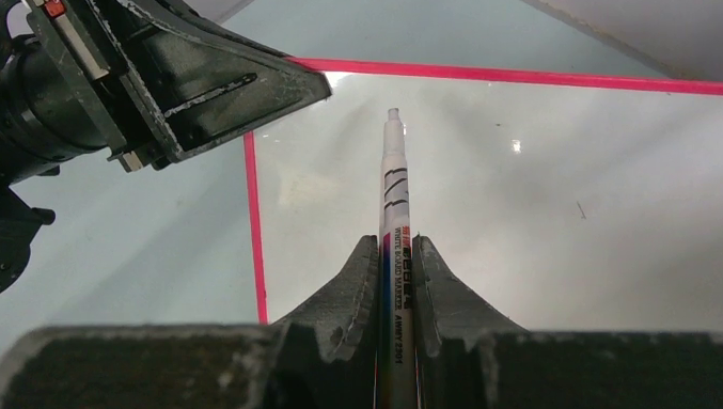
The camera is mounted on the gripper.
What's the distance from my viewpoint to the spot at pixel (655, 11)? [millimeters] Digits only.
482

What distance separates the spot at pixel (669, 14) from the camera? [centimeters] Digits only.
47.2

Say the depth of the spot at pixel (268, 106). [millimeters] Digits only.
234

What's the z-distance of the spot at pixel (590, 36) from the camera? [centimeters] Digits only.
53.6

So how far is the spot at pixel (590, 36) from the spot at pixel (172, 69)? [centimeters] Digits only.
50.2

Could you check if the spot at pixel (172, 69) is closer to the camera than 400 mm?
Yes.

